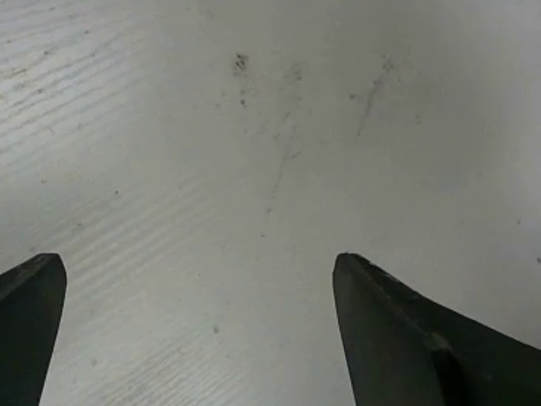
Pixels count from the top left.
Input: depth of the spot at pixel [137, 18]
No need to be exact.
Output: 9 in from the camera.
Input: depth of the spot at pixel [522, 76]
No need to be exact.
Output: 16 in from the camera.
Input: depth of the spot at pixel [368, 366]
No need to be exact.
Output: 5 in from the camera.
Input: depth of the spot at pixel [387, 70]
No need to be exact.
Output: 13 in from the camera.
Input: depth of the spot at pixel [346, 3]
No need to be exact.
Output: 12 in from the camera.
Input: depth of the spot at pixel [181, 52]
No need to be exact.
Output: 9 in from the camera.
